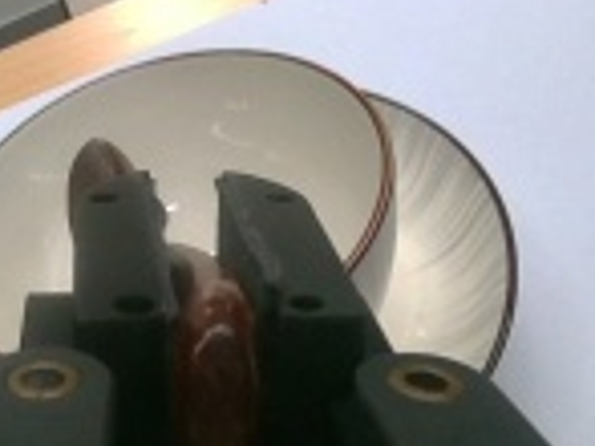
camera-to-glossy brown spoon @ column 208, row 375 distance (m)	0.09
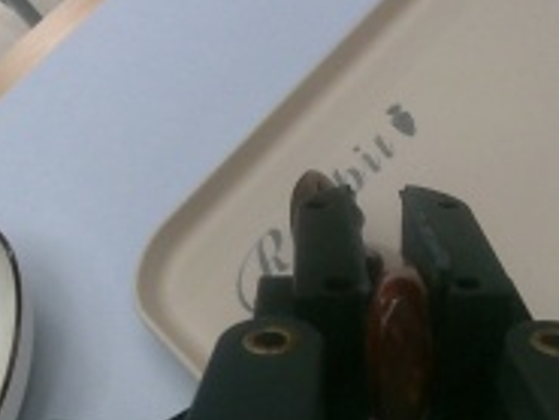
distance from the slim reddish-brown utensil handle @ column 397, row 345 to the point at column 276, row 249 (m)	0.16
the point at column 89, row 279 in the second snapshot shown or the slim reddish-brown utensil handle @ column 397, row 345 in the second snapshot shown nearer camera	slim reddish-brown utensil handle @ column 397, row 345 in the second snapshot shown
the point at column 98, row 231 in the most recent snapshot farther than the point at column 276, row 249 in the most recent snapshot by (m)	0.06
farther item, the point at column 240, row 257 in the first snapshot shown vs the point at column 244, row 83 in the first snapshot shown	point at column 244, row 83 in the first snapshot shown
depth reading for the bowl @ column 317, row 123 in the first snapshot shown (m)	0.24
